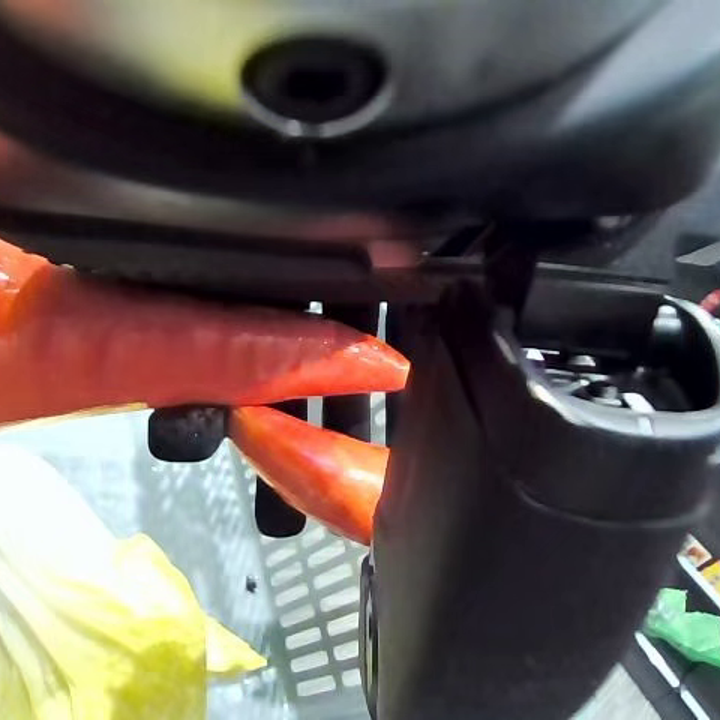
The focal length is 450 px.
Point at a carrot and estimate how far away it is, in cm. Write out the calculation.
Pixel: (327, 473)
Endpoints: (291, 504), (317, 428)
Apparent size = √((317 - 291)² + (504 - 428)²) = 80 px
Physical size ≈ 1.7 cm
Depth = focal length × physical size / apparent size = 450 × 1.7 / 80 = 9.6 cm
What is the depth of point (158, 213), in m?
0.05
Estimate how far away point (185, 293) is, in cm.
8.0
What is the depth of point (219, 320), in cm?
8.1
